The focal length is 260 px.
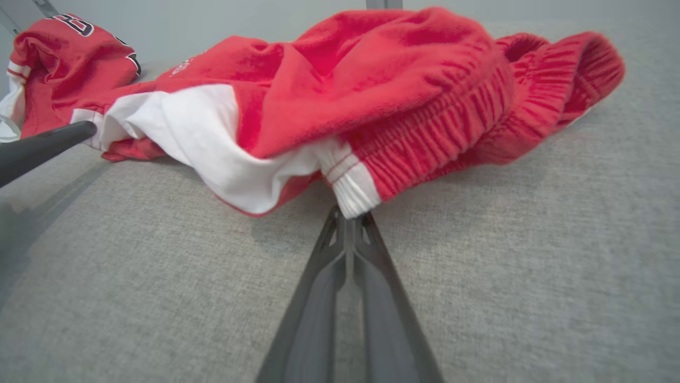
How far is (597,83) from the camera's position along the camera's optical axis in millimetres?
109

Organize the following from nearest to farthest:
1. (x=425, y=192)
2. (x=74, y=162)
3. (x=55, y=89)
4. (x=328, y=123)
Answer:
(x=328, y=123) < (x=425, y=192) < (x=74, y=162) < (x=55, y=89)

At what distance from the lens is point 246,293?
10.3 cm

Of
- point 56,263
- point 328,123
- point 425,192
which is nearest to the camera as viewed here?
point 328,123

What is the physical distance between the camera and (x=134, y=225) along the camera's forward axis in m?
0.141

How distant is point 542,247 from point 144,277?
16.5cm

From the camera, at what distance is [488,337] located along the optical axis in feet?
0.258

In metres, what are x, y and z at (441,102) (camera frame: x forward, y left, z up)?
(0.075, -0.029, 0.025)

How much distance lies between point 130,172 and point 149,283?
99 mm

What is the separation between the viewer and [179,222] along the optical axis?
13.4cm

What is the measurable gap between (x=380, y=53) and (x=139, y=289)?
14.0 cm

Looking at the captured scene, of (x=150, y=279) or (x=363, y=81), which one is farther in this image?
(x=150, y=279)

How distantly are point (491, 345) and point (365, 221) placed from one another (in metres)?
0.053

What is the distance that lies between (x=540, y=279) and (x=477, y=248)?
0.068ft

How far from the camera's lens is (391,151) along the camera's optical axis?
7.9 centimetres

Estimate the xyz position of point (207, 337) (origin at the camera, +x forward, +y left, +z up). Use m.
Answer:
(0.096, 0.049, -0.054)

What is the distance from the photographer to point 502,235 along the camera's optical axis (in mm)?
97

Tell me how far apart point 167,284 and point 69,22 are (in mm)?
402

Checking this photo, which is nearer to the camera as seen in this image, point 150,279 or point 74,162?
point 150,279

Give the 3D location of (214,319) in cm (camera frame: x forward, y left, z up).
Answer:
(9.9, 4.9, -4.9)

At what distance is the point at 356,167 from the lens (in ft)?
0.268

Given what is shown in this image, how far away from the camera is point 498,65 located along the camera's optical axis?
0.078 m
